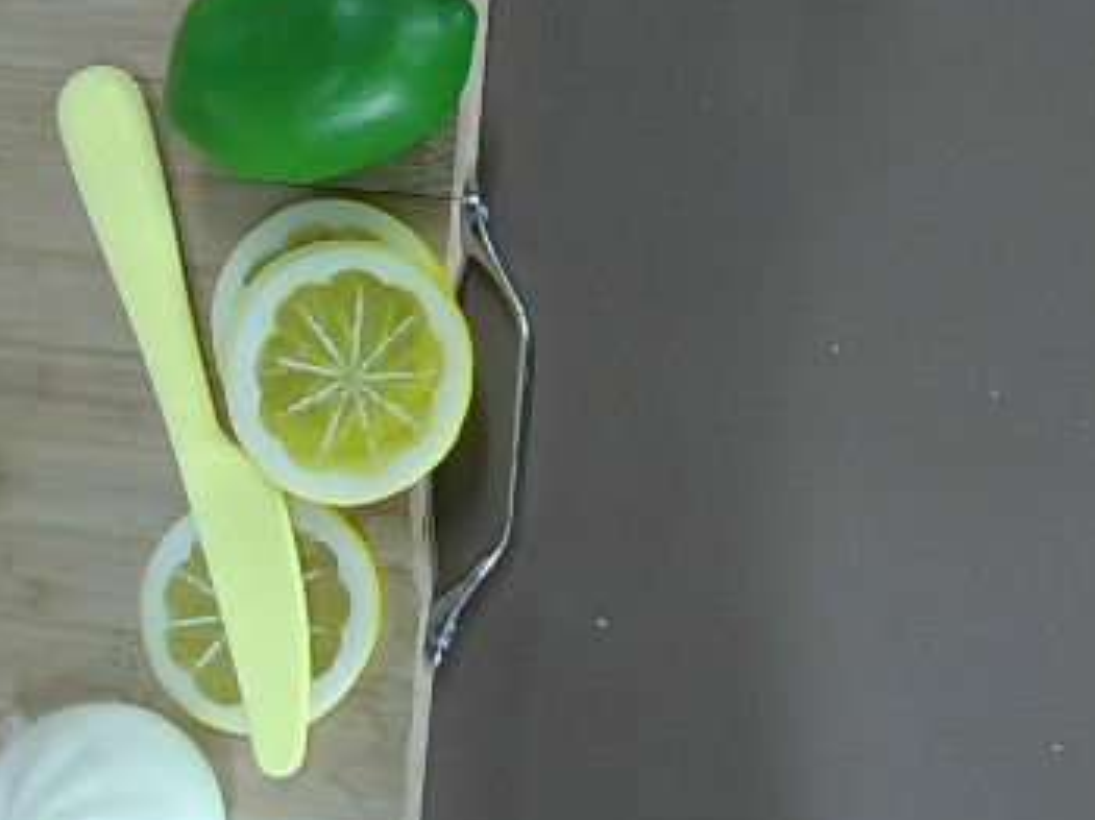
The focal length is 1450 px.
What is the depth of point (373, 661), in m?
0.344
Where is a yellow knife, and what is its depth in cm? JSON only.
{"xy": [101, 114], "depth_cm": 34.7}
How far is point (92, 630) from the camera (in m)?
0.351
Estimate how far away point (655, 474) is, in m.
0.356
